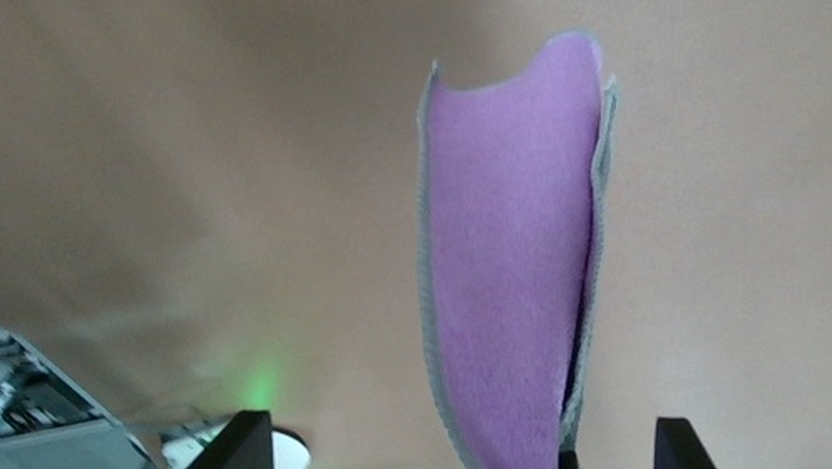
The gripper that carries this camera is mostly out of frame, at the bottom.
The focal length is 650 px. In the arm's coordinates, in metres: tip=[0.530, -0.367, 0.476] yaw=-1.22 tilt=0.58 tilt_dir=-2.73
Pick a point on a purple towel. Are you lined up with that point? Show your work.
Purple towel: at (509, 350)
Going straight down, the gripper lands at: (464, 296)
Gap right in the image ≈ 0.013 m
Gap up in the image ≈ -0.013 m
Image right, in the arm's axes = (cos(yaw), sin(yaw)) = (cos(-1.22), sin(-1.22)) = (0.344, -0.939)
Image up, in the arm's axes = (-sin(yaw), cos(yaw)) = (0.939, 0.344)
Move = gap right × image right + gap up × image up = 0.013 × (0.344, -0.939) + (-0.013) × (0.939, 0.344) = (-0.008, -0.017) m
Goal = tip + move = (0.530, -0.367) + (-0.008, -0.017) = (0.522, -0.384) m
Distance to move = √((-0.008)² + (-0.017)²) = 0.019 m
Lined up (within 0.02 m)? 0.019 < 0.02, so yes
